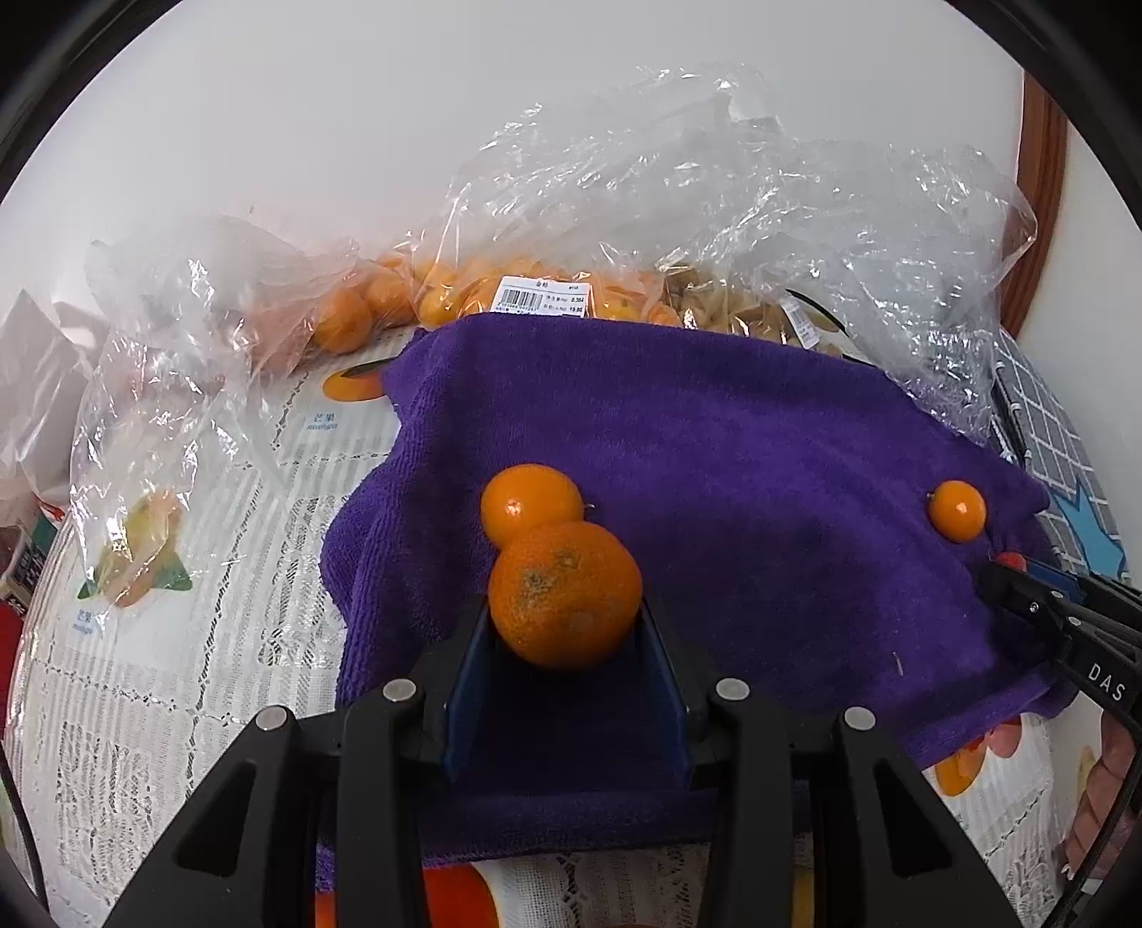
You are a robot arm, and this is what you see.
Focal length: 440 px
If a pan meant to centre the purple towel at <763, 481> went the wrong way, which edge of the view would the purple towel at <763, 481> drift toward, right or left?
Right.
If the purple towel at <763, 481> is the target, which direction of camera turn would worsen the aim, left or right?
Left.
